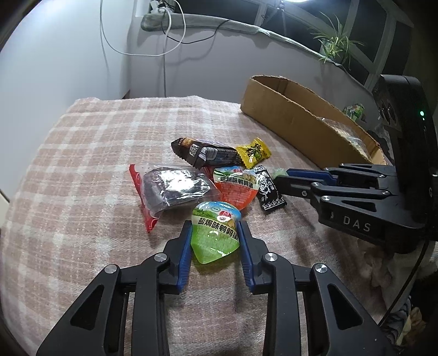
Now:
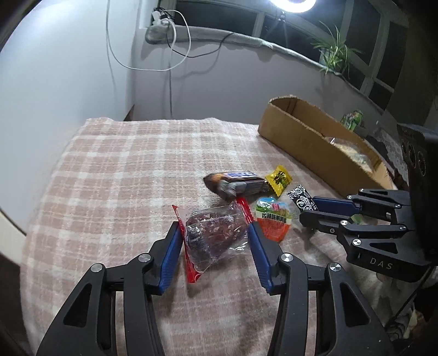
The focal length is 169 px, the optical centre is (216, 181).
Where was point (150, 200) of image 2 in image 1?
[115, 166]
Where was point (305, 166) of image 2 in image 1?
[289, 144]
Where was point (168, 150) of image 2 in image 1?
[143, 122]
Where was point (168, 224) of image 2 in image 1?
[126, 188]
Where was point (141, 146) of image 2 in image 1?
[118, 120]
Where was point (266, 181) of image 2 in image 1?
[237, 152]
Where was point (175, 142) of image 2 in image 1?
[151, 116]
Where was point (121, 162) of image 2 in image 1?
[98, 134]
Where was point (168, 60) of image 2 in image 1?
[163, 46]
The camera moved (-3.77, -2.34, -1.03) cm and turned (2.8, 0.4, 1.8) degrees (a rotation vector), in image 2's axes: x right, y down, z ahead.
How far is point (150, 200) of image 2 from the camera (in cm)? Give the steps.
In image 1: (115, 166)
Lens distortion: too large to triangulate
Estimated depth ≈ 15.7 cm
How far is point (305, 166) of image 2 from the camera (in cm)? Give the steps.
In image 1: (289, 144)
Lens distortion: too large to triangulate
Estimated depth ≈ 24.5 cm
